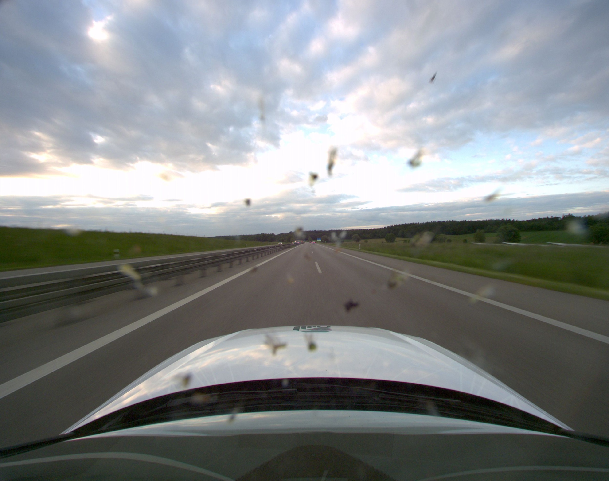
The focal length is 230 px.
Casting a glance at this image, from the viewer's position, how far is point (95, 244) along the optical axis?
29.0 metres

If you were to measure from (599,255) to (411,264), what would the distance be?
7548 millimetres

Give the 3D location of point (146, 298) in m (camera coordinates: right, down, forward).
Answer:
(-4.58, 1.67, 6.44)

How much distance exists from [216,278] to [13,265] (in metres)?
19.1

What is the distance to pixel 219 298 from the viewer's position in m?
6.10

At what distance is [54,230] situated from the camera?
102 ft

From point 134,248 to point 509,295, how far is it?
1596 inches

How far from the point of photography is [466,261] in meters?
13.9

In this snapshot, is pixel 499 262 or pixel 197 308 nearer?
pixel 197 308

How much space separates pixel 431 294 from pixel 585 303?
3.28 metres

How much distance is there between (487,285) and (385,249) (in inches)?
883

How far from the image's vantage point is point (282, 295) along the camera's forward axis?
20.7ft

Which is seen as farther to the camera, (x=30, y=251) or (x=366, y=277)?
(x=30, y=251)

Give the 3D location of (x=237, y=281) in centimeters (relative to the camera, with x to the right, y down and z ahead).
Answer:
(-268, 158, 856)

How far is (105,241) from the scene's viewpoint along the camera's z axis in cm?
3241

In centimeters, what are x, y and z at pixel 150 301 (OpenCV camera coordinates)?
(-424, 164, 609)

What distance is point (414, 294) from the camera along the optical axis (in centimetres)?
631

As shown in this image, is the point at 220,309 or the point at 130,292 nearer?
the point at 220,309

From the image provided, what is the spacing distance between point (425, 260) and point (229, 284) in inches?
527

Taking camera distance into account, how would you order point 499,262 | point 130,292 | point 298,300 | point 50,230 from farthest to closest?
point 50,230 → point 499,262 → point 130,292 → point 298,300

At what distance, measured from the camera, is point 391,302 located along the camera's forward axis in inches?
215

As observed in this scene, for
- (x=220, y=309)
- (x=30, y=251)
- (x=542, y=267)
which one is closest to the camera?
(x=220, y=309)

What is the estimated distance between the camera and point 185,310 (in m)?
5.00
